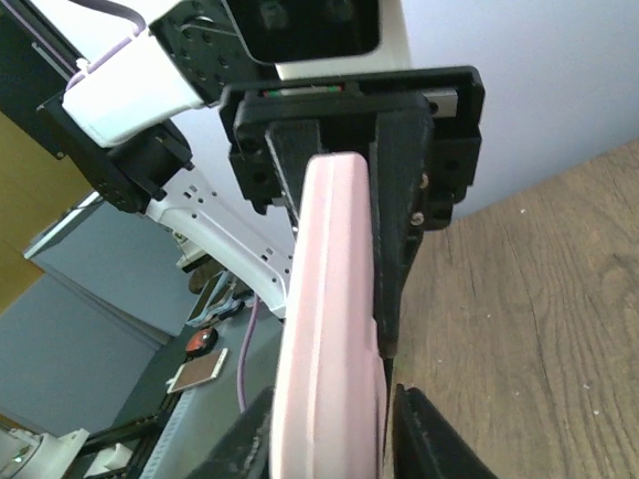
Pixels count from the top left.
my fingertips and the pink phone case seen at [328, 424]: how far apart? Answer in a sentence. The straight-line distance between the gripper tips and the pink phone case seen at [328, 424] is 1.3 inches.
